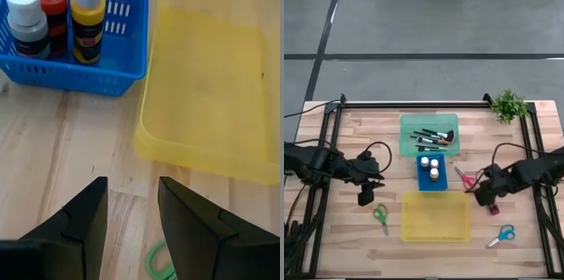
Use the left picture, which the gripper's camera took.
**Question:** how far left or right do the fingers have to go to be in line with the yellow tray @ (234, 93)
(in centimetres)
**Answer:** right 14.5cm

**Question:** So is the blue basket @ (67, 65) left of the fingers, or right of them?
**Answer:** left

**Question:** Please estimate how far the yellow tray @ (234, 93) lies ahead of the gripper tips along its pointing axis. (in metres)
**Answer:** about 0.225m

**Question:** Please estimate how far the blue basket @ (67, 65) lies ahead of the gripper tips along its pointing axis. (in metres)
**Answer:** about 0.144m

